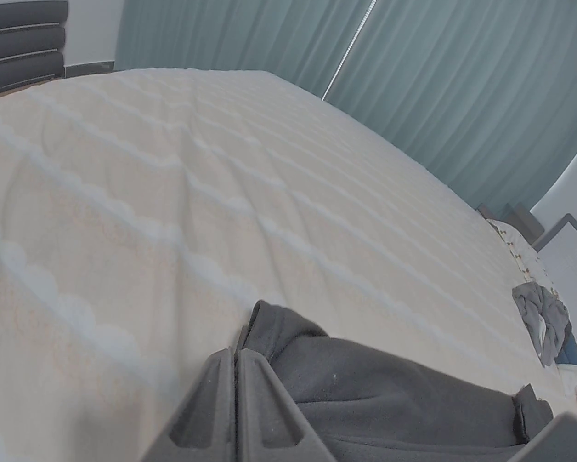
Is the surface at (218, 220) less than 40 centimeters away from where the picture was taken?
yes
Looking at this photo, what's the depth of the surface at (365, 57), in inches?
roughly 46 inches
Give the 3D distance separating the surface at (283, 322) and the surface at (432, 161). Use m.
roughly 1.66 meters
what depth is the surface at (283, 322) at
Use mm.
roughly 138 millimeters
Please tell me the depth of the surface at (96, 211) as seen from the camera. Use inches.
roughly 5 inches
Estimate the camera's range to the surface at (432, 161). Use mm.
roughly 1421 millimeters
